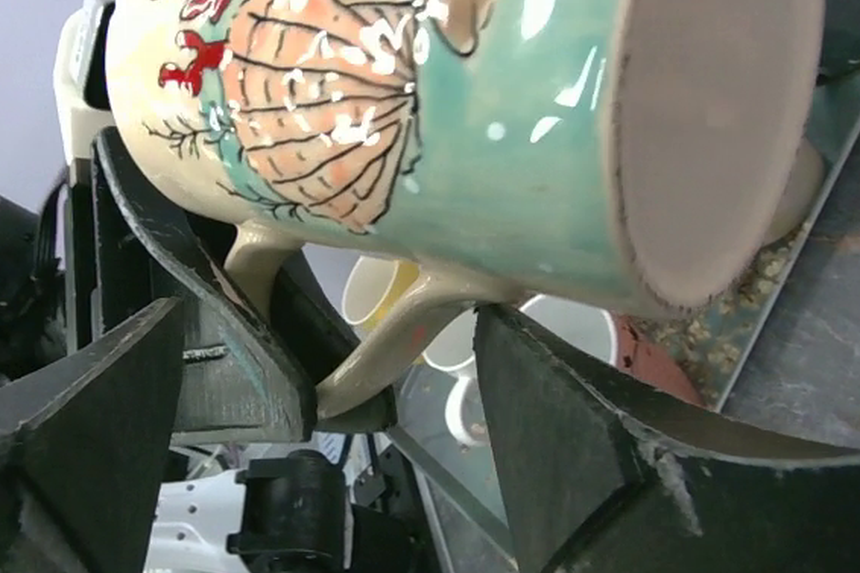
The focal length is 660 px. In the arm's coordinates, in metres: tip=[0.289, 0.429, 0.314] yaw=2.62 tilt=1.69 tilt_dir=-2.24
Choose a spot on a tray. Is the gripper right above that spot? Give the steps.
Tray: at (707, 341)
Going straight down, the gripper lands: below the picture
Offset right in the picture ≈ -0.012 m
Offset up in the picture ≈ 0.156 m
Picture right, in the arm's axes = (cos(yaw), sin(yaw)) = (cos(2.62), sin(2.62)) = (-0.867, 0.498)
Picture up, in the arm's axes = (-sin(yaw), cos(yaw)) = (-0.498, -0.867)
Move = offset right × picture right + offset up × picture up = -0.012 × (-0.867, 0.498) + 0.156 × (-0.498, -0.867) = (-0.067, -0.141) m
New position = tip + move = (0.289, 0.429) + (-0.067, -0.141) = (0.222, 0.288) m
Distance to move = √((-0.067)² + (-0.141)²) = 0.156 m
Lined up (within 0.02 m)? 0.156 ≥ 0.02, so no
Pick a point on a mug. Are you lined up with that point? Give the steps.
Mug: at (461, 70)
Going straight down, the gripper lands: below the picture
Offset right in the picture ≈ 0.066 m
Offset up in the picture ≈ -0.021 m (measured parallel to the ground, though from here the point appears above the landing spot)
Picture right, in the arm's axes = (cos(yaw), sin(yaw)) = (cos(2.62), sin(2.62)) = (-0.867, 0.498)
Picture up, in the arm's axes = (-sin(yaw), cos(yaw)) = (-0.498, -0.867)
Move = offset right × picture right + offset up × picture up = 0.066 × (-0.867, 0.498) + (-0.021) × (-0.498, -0.867) = (-0.047, 0.051) m
New position = tip + move = (0.289, 0.429) + (-0.047, 0.051) = (0.242, 0.480) m
Distance to move = √((-0.047)² + 0.051²) = 0.069 m
Lined up (within 0.02 m)? 0.069 ≥ 0.02, so no
